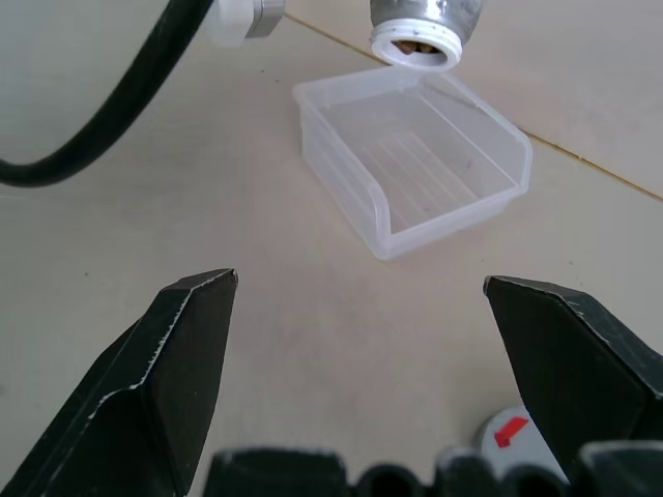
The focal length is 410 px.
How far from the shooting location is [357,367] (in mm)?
184

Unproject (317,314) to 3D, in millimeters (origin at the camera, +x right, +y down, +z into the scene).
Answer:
(-3, 33, 199)

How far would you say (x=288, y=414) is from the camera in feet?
0.549

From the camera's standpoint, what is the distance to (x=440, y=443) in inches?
6.53

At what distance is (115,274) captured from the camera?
0.198m

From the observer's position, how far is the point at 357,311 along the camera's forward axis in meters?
0.202

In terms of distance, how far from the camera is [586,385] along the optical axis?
0.067 m

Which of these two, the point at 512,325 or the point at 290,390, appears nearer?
the point at 512,325

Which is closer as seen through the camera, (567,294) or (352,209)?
(567,294)

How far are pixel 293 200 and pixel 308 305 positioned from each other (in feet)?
0.238

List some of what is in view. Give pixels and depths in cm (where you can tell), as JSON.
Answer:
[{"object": "lid", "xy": [515, 443]}, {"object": "box", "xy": [414, 167], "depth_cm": 27.0}]

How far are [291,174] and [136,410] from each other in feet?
0.698

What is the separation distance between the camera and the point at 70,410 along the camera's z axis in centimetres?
5.5

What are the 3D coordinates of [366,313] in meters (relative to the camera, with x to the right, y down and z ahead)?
(0.021, 0.034, 0.202)

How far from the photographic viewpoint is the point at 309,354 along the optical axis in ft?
0.608

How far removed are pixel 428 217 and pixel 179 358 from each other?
0.199 m

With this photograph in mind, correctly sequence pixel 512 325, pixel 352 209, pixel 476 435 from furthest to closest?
pixel 352 209 > pixel 476 435 > pixel 512 325

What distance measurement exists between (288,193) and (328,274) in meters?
0.063
